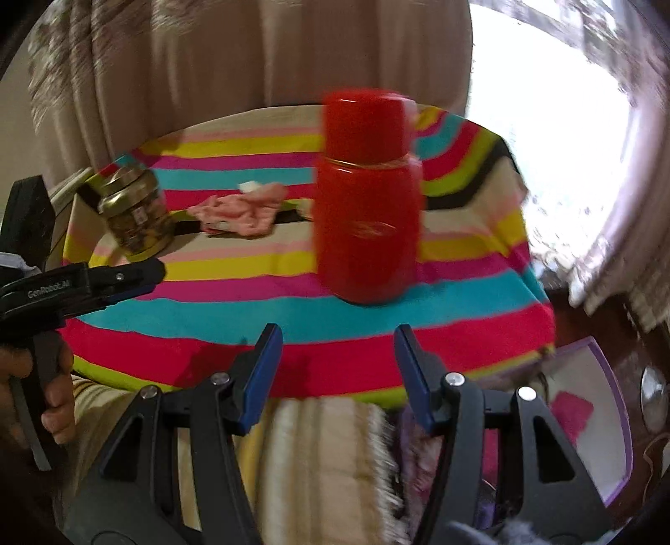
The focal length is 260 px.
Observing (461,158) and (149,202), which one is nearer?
(149,202)

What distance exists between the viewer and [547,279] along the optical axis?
0.961 metres

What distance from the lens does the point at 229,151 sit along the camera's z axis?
584 millimetres

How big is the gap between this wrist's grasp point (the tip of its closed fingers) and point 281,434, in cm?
10.7

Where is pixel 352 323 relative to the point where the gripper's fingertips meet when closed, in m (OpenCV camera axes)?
(0.015, 0.035, 0.162)

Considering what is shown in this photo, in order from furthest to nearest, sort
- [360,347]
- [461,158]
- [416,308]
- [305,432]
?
[461,158] > [416,308] > [360,347] > [305,432]

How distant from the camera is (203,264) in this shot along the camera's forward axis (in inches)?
14.95

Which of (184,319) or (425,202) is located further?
(425,202)

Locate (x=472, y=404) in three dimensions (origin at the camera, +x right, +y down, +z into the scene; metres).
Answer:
(0.040, 0.043, 0.061)

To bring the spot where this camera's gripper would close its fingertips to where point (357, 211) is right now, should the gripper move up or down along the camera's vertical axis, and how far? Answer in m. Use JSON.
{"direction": "up", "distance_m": 0.082}

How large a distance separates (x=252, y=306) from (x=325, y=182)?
18.1 centimetres

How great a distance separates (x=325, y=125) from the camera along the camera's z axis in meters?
0.218

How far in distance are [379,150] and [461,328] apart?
21.6cm

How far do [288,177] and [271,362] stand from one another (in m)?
0.537

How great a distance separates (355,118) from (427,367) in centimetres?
19.3

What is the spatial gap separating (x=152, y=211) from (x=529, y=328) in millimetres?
620

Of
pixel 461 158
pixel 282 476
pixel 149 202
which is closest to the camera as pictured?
pixel 282 476

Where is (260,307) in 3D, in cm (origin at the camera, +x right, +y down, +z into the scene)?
(-9.8, 5.8, 31.3)

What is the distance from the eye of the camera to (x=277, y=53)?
0.448 meters

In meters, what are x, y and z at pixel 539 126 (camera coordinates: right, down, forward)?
(0.635, -0.424, 0.549)

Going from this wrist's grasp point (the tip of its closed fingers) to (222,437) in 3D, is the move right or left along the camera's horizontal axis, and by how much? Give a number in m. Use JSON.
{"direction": "left", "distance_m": 0.032}

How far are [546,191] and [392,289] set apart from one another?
2.835 feet

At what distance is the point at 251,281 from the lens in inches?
13.64

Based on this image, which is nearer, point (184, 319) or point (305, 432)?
point (305, 432)

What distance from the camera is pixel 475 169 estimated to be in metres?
0.415

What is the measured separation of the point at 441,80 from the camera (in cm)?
47.4

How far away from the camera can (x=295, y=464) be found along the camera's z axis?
0.466 feet
